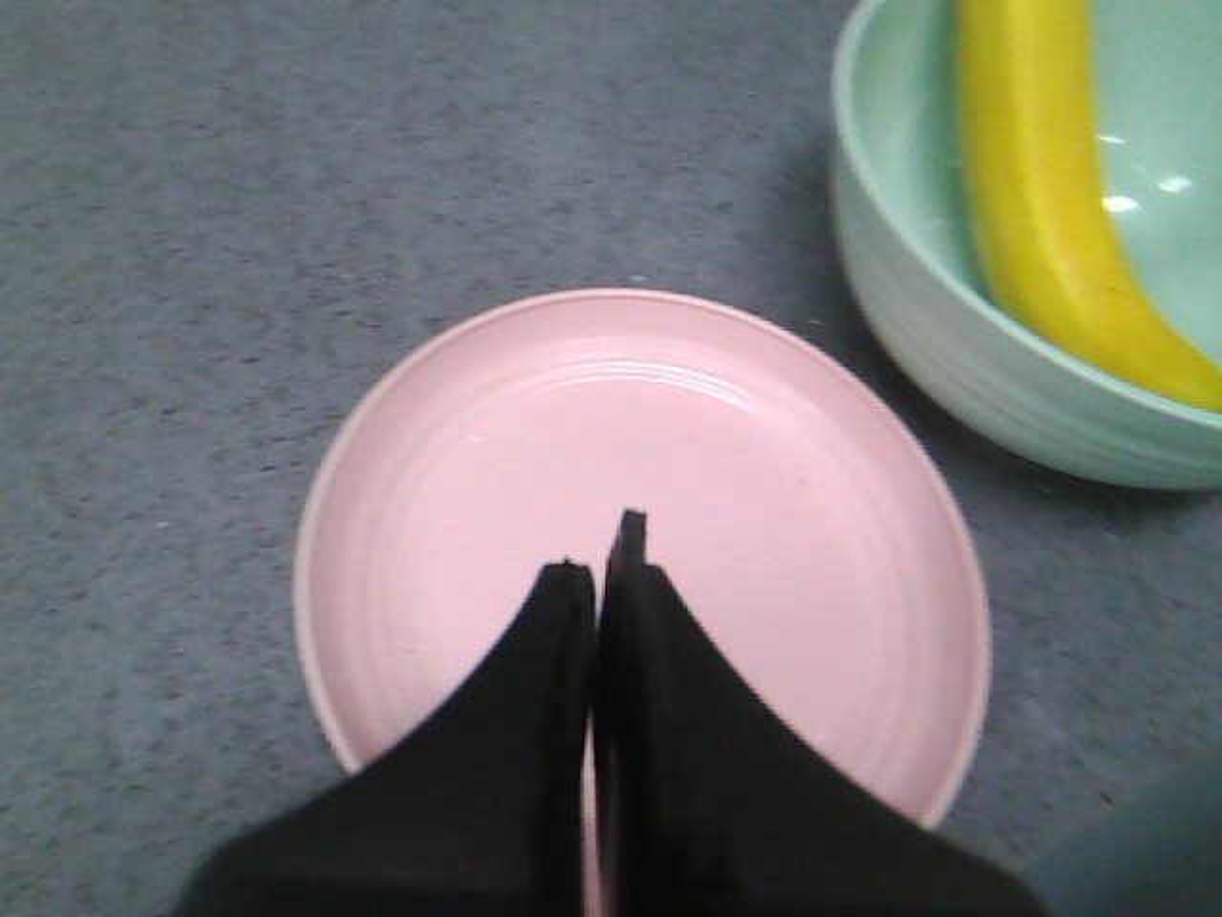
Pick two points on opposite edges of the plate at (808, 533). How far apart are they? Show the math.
True span ≈ 20.0 cm
Opposite edges: (306, 511), (981, 576)
Apparent span = √((981 - 306)² + (576 - 511)²) = 678 px
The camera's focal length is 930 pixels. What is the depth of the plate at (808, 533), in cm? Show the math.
Distance from the camera = focal length · true span / apparent span = 930 · 20.0 / 678 = 27.4 cm
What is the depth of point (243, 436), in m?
0.312
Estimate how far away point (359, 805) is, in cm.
6.5
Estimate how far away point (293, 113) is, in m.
0.392
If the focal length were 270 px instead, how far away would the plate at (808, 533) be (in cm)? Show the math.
Distance from the camera = focal length · true span / apparent span = 270 · 20.0 / 678 = 8.0 cm
